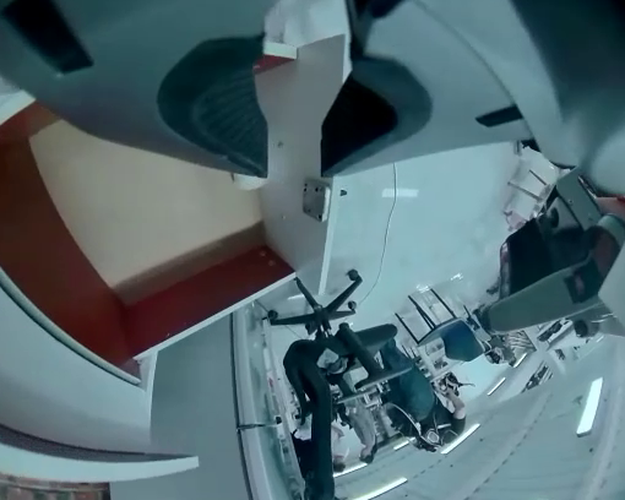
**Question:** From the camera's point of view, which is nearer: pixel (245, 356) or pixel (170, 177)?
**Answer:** Closer: pixel (170, 177)

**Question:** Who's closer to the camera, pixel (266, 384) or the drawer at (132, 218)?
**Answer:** Looks like the drawer at (132, 218).

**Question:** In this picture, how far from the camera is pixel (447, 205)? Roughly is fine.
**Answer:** Looks like 44in.

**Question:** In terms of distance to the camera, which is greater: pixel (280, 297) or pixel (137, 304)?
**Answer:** Pixel (280, 297) is further.

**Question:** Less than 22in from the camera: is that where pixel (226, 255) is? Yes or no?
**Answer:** Yes.

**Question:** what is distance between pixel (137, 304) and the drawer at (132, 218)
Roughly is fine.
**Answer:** It's about 6in.

